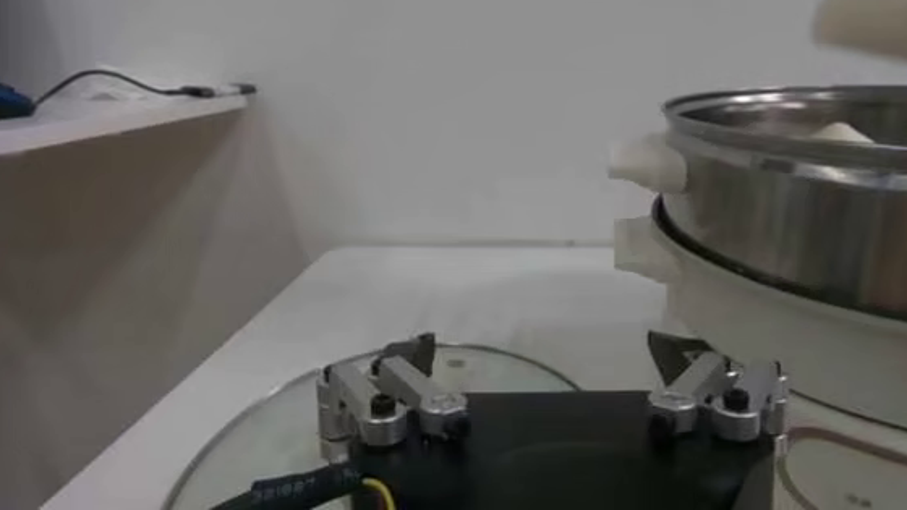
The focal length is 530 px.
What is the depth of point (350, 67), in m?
0.662
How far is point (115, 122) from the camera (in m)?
0.494
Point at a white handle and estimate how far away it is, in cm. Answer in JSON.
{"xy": [648, 162], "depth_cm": 31.4}
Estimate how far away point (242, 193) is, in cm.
72.7
